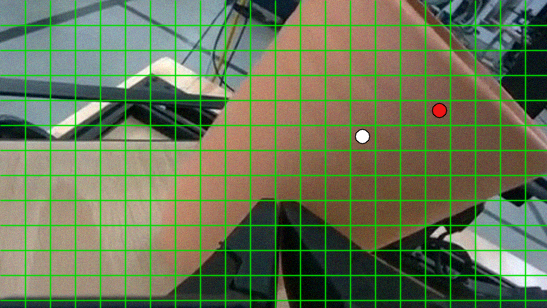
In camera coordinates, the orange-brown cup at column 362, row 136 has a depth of 9.8 cm.
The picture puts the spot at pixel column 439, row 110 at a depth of 8.8 cm.
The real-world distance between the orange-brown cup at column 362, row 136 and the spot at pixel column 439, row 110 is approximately 1.8 cm.
